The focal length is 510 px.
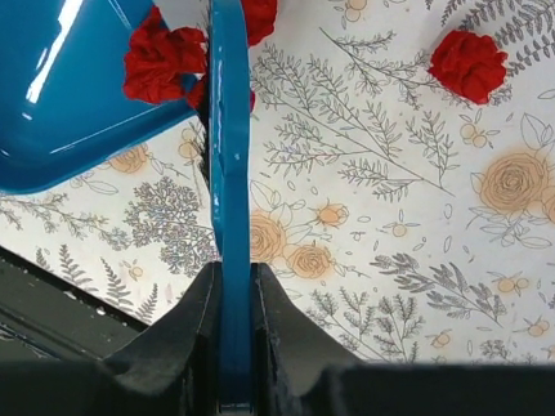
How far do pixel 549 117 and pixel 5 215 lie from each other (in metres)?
0.365

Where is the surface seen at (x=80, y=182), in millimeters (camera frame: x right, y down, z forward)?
(-135, -18, 335)

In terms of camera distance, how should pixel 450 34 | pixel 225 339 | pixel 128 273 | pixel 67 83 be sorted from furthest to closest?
1. pixel 128 273
2. pixel 450 34
3. pixel 67 83
4. pixel 225 339

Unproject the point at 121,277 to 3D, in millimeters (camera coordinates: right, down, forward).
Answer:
(-115, 51, 365)

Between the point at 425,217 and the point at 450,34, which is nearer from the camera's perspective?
the point at 450,34

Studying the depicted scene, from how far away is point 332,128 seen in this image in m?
0.320

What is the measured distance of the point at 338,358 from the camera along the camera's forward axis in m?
0.083

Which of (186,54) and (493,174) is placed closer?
(186,54)

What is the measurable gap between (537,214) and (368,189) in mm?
113

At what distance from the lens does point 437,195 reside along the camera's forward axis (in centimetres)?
33.9

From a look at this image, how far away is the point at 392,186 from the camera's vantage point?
1.103ft

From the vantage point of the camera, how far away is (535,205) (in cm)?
34.1

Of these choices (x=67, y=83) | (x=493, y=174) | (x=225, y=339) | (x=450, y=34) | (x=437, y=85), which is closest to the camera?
(x=225, y=339)

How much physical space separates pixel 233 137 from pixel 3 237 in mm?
285

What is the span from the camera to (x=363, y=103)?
314 mm

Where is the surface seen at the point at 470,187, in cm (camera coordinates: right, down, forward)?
(12.5, -1.3, 33.6)

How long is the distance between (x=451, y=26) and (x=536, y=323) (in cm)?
22.4

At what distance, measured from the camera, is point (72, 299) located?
37.2 centimetres

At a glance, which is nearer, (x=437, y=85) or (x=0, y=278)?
(x=437, y=85)

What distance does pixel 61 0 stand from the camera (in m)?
0.215

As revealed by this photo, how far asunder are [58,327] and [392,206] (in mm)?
268

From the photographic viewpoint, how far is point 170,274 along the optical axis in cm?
36.4

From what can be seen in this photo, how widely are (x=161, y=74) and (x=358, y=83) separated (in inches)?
5.63
